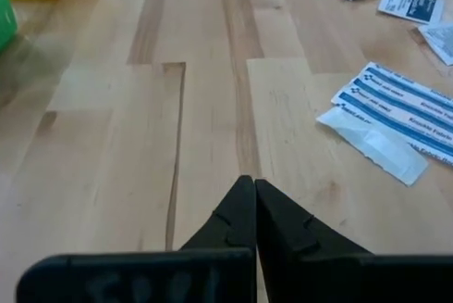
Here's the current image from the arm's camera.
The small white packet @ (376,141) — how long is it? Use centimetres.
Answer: about 5.9 cm
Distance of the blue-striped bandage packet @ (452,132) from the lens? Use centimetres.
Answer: about 16.9 cm
